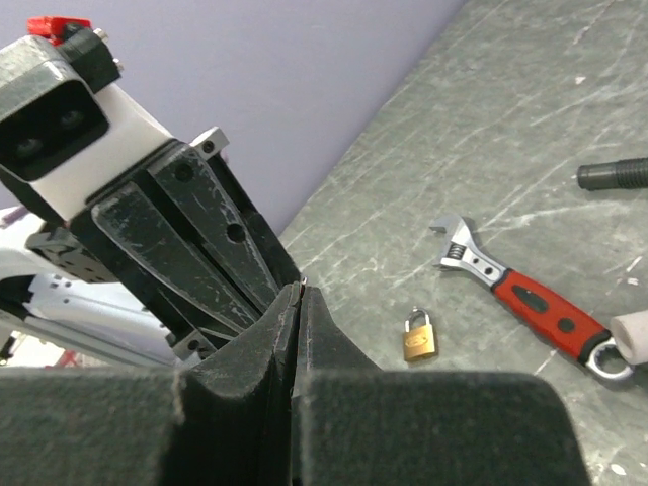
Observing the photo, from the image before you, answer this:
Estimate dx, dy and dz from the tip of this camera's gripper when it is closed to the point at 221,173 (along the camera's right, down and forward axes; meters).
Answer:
(-0.044, -0.052, 0.068)

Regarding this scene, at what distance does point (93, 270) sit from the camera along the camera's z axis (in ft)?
1.00

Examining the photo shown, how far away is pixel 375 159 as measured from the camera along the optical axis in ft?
2.31

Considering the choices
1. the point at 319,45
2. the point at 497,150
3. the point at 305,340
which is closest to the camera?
the point at 305,340

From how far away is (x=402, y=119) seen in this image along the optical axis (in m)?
0.70

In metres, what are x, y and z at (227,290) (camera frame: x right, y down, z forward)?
(-0.040, 0.020, 0.182)

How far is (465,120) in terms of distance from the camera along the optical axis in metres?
0.59

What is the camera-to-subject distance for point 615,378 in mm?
318

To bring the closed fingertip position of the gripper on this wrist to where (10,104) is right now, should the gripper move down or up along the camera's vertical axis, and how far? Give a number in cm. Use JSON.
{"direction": "up", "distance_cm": 6.4}

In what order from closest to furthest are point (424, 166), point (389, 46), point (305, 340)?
point (305, 340) → point (424, 166) → point (389, 46)

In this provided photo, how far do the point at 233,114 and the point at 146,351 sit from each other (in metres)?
0.46

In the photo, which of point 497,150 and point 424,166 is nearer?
point 497,150

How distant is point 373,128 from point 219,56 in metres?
0.28

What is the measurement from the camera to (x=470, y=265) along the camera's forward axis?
0.46 metres

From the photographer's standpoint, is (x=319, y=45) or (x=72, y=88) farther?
(x=319, y=45)

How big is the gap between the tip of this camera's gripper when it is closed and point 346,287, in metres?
0.45

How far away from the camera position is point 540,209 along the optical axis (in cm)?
44.5

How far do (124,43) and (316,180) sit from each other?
372 millimetres

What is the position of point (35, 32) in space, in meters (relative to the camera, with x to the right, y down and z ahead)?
(-0.109, -0.080, 0.163)

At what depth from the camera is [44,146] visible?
6.48 inches

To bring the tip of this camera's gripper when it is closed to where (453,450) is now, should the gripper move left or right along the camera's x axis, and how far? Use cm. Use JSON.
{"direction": "right", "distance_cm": 1.6}

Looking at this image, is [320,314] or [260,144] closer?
[320,314]

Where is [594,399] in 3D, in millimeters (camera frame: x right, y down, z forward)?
(203, 117, 330)

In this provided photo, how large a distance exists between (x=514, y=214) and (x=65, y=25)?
0.43m

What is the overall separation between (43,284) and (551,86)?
0.62 m

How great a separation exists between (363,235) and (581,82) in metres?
0.32

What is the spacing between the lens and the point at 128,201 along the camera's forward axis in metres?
0.17
